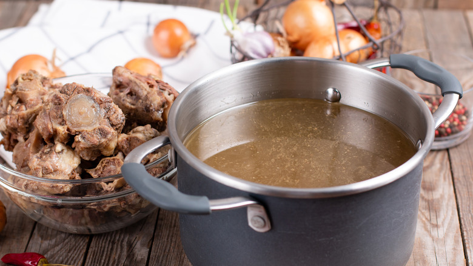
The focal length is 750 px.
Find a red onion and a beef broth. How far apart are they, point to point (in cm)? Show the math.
Red onion: at (254, 43), depth ~ 89.7 cm
Beef broth: at (300, 144), depth ~ 65.6 cm
Offset across the image ~ 12.1 cm
Depth offset = 89.7 - 65.6 = 24.1 cm
Straight-line distance = sqrt(offset across the image**2 + depth offset**2) = sqrt(12.1**2 + 24.1**2) = 27.0 cm
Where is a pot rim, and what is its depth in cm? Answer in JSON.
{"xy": [285, 189], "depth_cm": 52.9}
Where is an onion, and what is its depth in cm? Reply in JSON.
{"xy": [345, 46], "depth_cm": 90.1}
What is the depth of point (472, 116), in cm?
84.5
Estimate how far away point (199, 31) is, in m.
1.035
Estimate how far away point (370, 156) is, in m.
0.640
